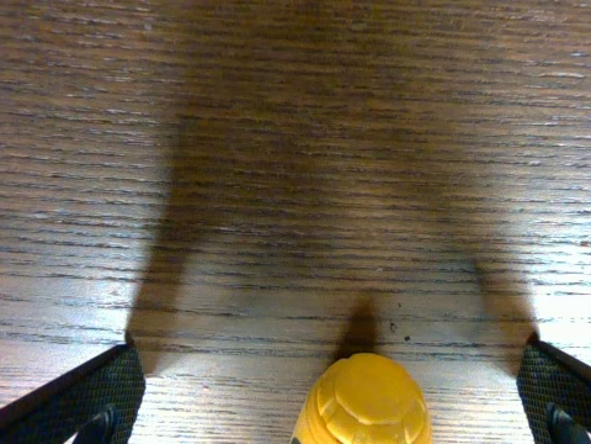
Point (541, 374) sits 8.1 cm from the camera.
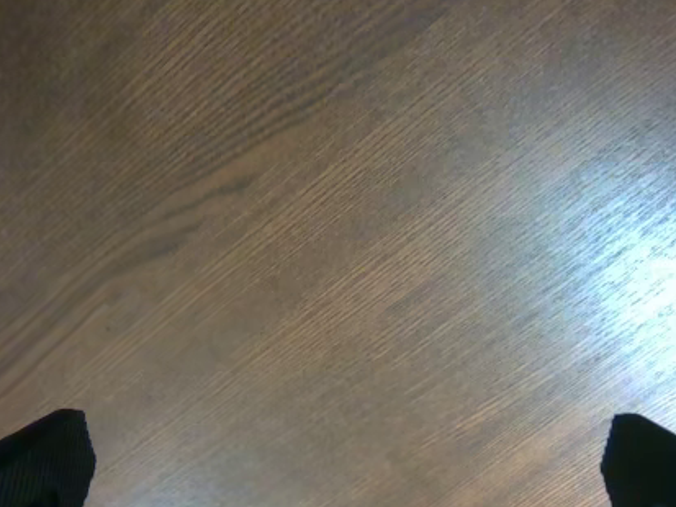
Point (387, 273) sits 28.2 cm from the camera.
